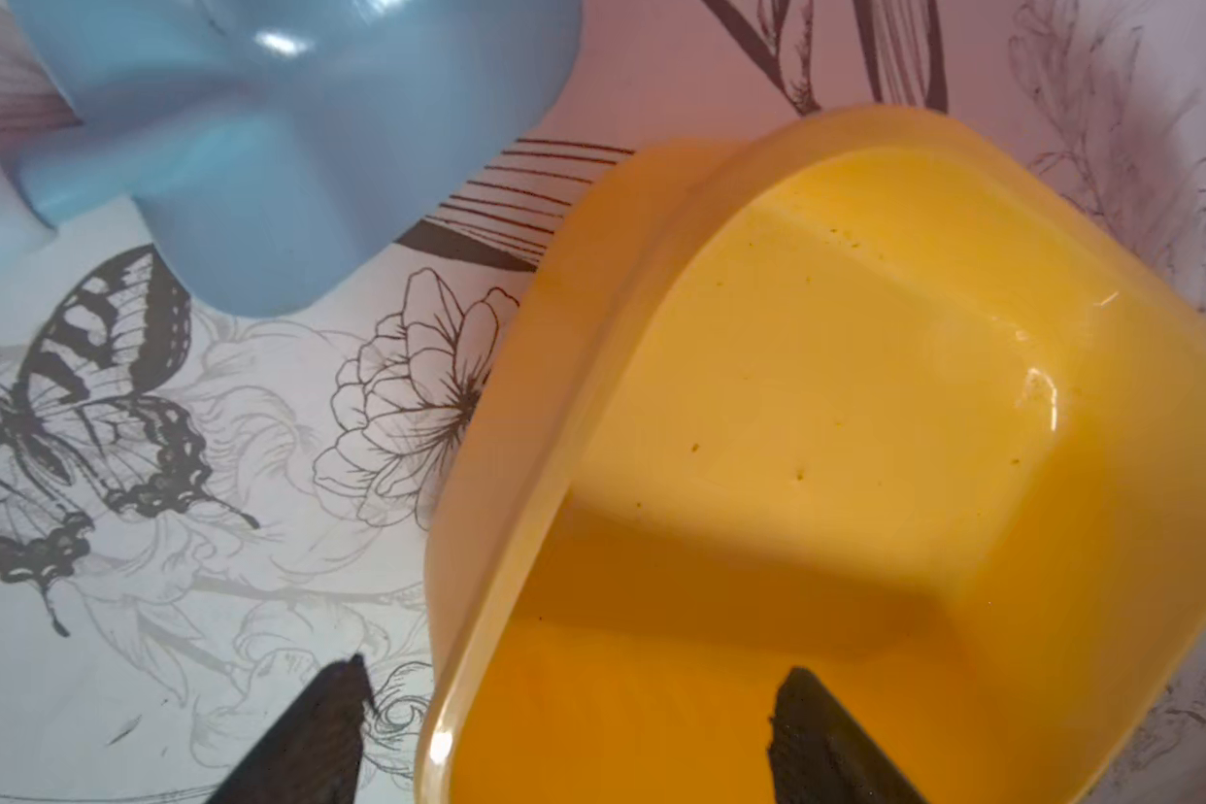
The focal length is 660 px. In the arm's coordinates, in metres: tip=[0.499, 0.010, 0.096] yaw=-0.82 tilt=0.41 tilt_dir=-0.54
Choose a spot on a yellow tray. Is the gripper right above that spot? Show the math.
Yellow tray: at (859, 432)
Spot straight below the gripper: (448, 434)
Offset right in the image ≈ 0.136 m
Offset up in the image ≈ -0.024 m
Image right, in the arm's axes = (cos(yaw), sin(yaw)) = (cos(-0.82), sin(-0.82)) = (0.682, -0.731)
Image up, in the arm's axes = (-sin(yaw), cos(yaw)) = (0.731, 0.682)
Move = offset right × image right + offset up × image up = 0.136 × (0.682, -0.731) + (-0.024) × (0.731, 0.682) = (0.075, -0.116) m
Goal = tip + move = (0.499, 0.010) + (0.075, -0.116) = (0.574, -0.106) m
Length of the move = √(0.075² + (-0.116)²) = 0.138 m
Lined up (within 0.02 m)? 0.138 ≥ 0.02, so no
